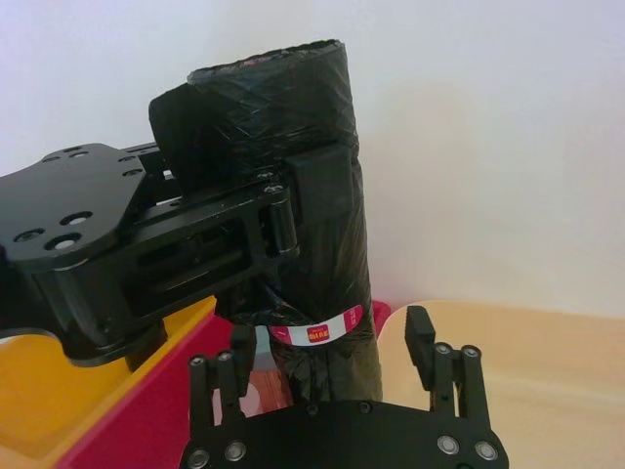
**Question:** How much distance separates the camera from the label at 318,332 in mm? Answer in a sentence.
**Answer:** From the lens, the label at 318,332 is about 137 millimeters away.

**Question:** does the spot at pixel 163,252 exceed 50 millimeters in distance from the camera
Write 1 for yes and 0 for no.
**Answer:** 1

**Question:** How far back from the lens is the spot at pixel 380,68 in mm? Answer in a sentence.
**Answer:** From the lens, the spot at pixel 380,68 is about 315 millimeters away.

